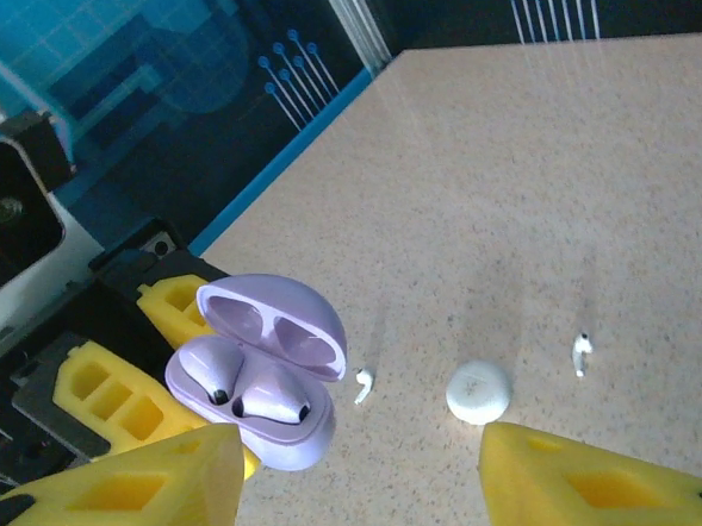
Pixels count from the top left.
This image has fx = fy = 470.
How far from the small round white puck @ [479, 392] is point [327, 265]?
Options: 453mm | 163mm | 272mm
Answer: 272mm
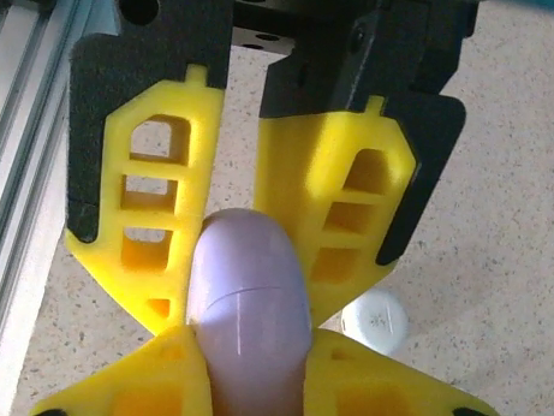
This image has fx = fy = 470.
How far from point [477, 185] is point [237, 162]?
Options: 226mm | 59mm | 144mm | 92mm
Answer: 226mm
